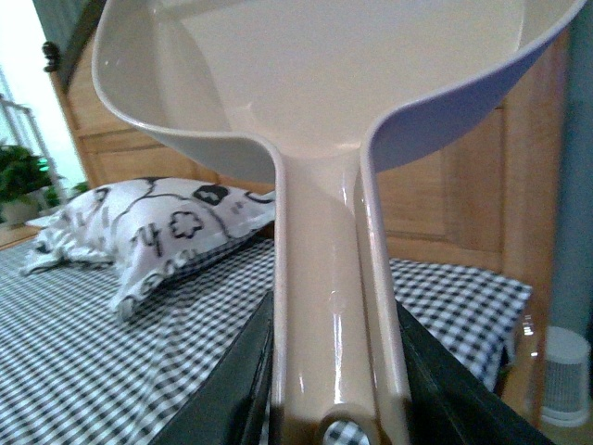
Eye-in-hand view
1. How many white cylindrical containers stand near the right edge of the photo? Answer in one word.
One
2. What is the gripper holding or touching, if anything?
A pale beige object with a flared end
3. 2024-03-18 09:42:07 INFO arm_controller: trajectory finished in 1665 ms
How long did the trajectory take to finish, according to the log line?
The trajectory took 1665 ms to finish.
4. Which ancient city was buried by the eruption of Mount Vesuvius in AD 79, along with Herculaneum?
Pompeii was buried by the eruption along with Herculaneum.
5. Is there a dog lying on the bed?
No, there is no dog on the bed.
6. How far off is the spot at (352, 75) from whoever took this picture? Roughly is fine.
19 centimetres
